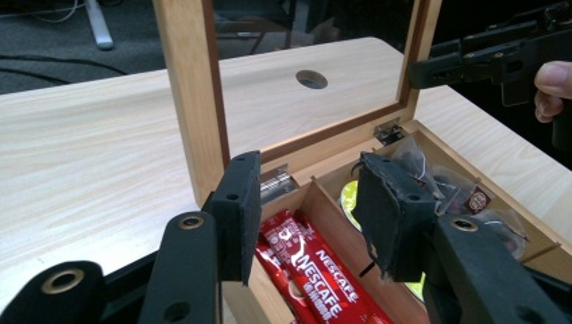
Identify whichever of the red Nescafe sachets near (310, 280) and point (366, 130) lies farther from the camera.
point (366, 130)
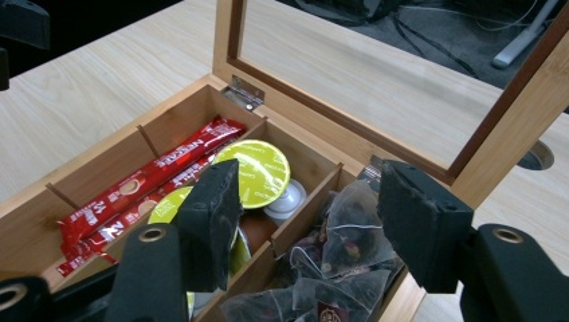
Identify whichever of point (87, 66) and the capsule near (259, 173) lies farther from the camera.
point (87, 66)
